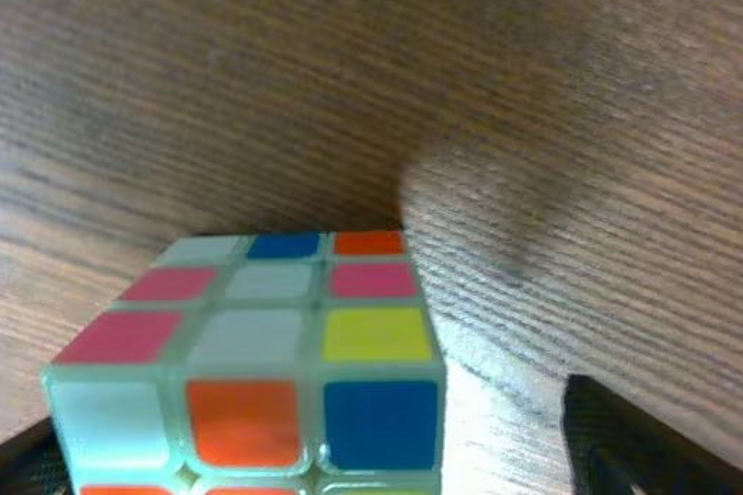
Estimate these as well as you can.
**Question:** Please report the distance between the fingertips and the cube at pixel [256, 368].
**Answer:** 1.5 in

